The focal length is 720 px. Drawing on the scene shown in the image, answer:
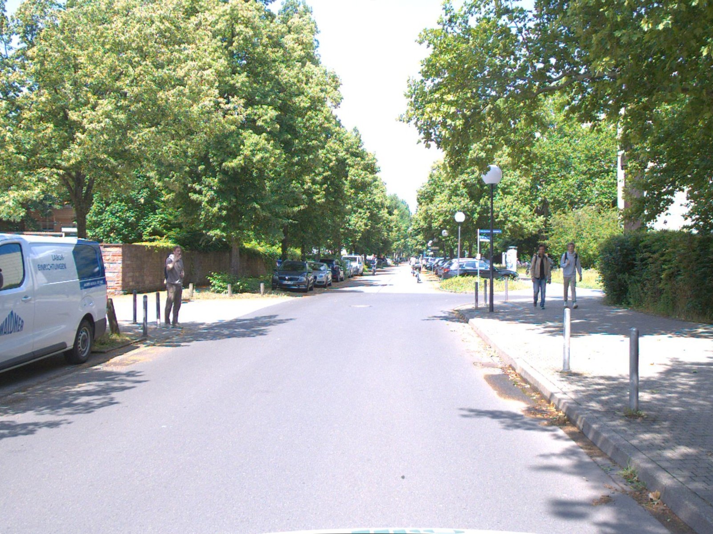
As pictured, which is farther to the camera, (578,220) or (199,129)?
(578,220)

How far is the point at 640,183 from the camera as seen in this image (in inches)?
972

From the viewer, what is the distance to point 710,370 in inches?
359

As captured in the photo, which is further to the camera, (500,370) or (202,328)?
(202,328)

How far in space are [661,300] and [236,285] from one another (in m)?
18.2

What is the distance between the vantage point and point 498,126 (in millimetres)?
16815

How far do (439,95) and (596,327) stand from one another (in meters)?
5.74

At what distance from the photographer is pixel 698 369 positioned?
9.24 m

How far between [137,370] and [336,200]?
32302mm

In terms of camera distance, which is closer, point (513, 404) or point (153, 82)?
point (513, 404)

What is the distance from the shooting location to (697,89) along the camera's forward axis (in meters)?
12.7

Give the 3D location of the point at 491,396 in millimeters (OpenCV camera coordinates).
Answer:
(1584, 1452, 8406)

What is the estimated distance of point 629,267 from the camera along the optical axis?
21572mm

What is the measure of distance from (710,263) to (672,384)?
937cm

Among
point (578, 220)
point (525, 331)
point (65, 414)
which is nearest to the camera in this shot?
point (65, 414)

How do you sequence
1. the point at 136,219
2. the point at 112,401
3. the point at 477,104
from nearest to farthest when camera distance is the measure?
the point at 112,401
the point at 477,104
the point at 136,219

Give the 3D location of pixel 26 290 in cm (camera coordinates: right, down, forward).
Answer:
(-430, 29, 947)

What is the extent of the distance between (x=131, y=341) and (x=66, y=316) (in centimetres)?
306

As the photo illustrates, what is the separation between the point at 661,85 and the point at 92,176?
1036 cm

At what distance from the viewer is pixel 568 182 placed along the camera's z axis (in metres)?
67.6

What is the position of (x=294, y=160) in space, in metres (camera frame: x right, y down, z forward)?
(-2.68, -4.43, 31.43)

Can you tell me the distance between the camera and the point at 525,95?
16.0 meters

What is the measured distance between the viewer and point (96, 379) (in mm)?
9861
